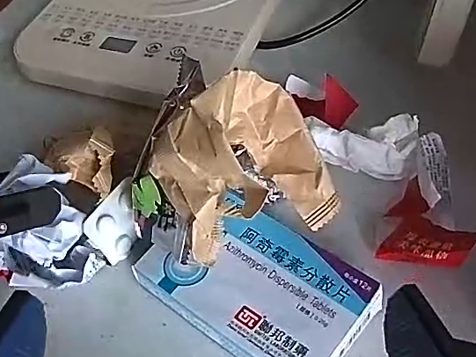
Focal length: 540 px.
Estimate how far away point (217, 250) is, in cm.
25.9
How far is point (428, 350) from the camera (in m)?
0.093
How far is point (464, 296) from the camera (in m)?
0.251
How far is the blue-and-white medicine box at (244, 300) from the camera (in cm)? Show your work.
Real size ~ 6.7 cm
Edge pixels: (213, 342), (297, 231)
Size in pixels = sqrt((297 - 213)**2 + (342 - 231)**2) = 139 px
Distance = focal length * real size / size in pixels = 540 * 6.7 / 139 = 26.0 cm
